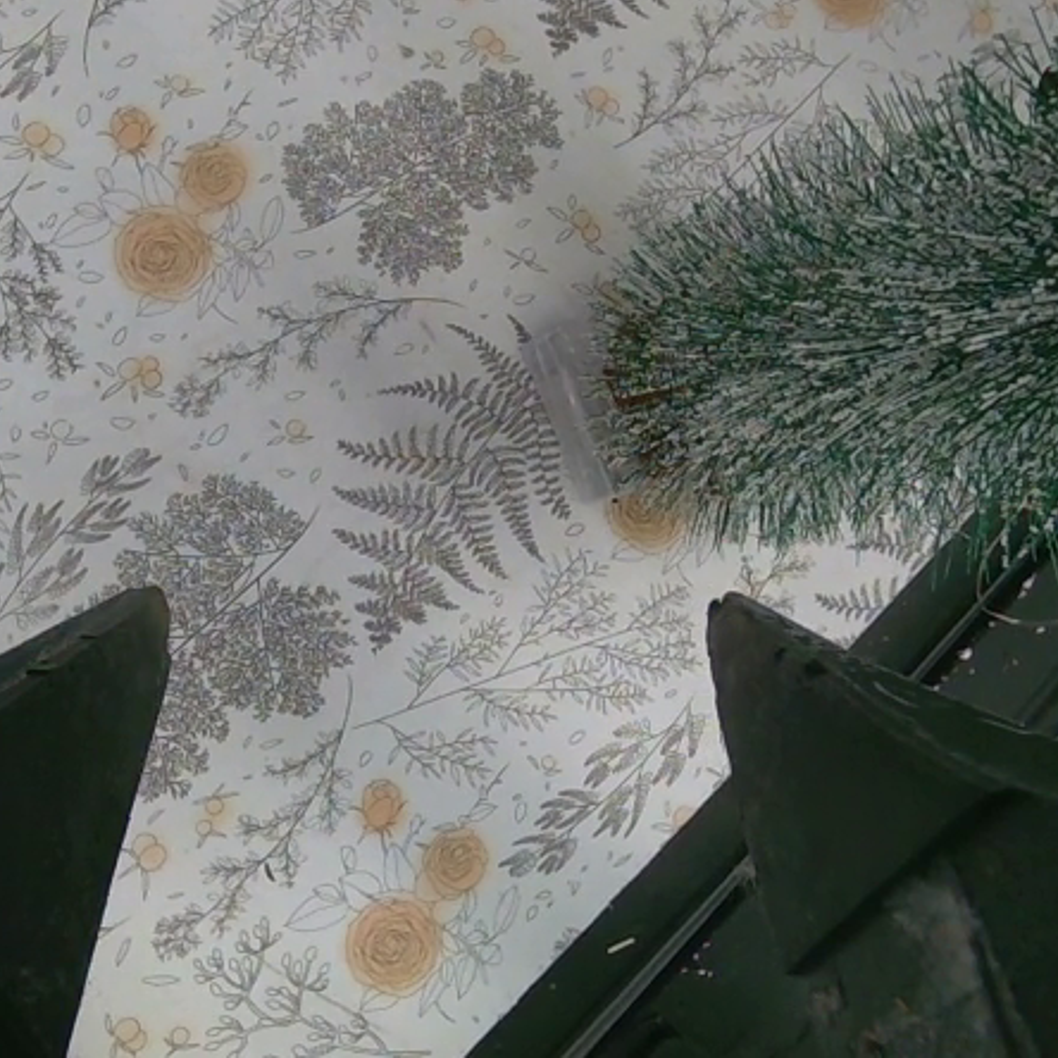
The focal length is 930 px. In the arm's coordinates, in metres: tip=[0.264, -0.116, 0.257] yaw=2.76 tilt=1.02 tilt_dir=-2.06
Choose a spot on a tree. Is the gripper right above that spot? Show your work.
Tree: pixel (930, 325)
Spot straight below the gripper: (336, 623)
Offset right in the picture ≈ 0.121 m
Offset up in the picture ≈ 0.068 m
Picture right, in the arm's axes = (cos(yaw), sin(yaw)) = (cos(2.76), sin(2.76)) = (-0.928, 0.372)
Picture up, in the arm's axes = (-sin(yaw), cos(yaw)) = (-0.372, -0.928)
Move = offset right * picture right + offset up * picture up = 0.121 * (-0.928, 0.372) + 0.068 * (-0.372, -0.928) = (-0.138, -0.018) m
Goal = tip + move = (0.264, -0.116) + (-0.138, -0.018) = (0.126, -0.134) m
Length of the move = sqrt((-0.138)^2 + (-0.018)^2) = 0.139 m
Lined up (within 0.02 m)? 0.139 >= 0.02, so no
